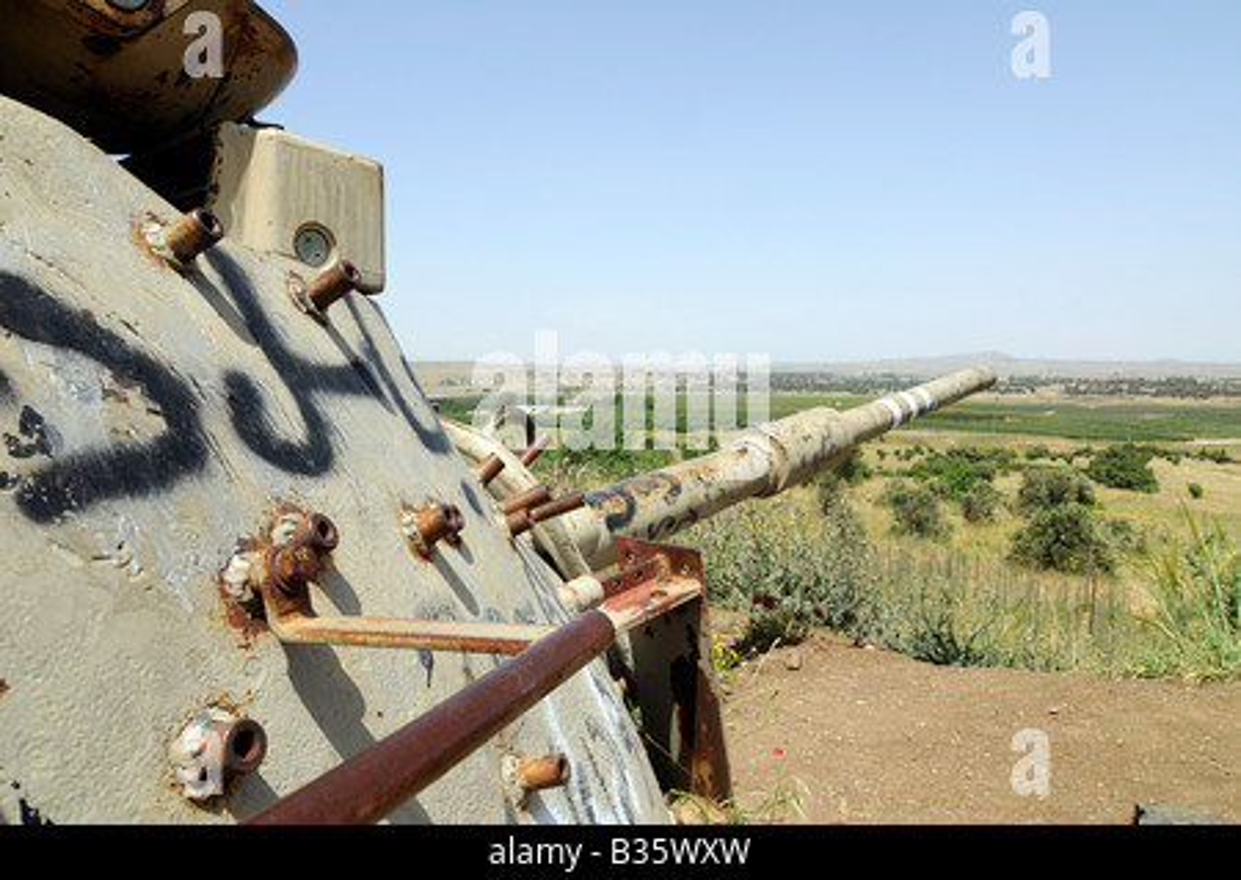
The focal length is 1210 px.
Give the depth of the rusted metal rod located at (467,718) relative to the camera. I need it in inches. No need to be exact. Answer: 66
